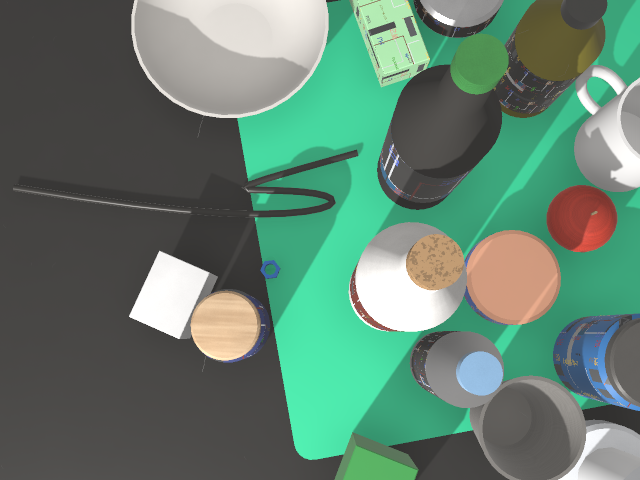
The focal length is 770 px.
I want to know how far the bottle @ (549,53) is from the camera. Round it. approximately 60 centimetres
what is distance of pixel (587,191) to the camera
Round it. approximately 68 centimetres
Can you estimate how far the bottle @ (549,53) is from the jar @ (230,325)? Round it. approximately 33 centimetres
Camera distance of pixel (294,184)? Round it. approximately 73 centimetres
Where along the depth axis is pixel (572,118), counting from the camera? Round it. approximately 74 centimetres
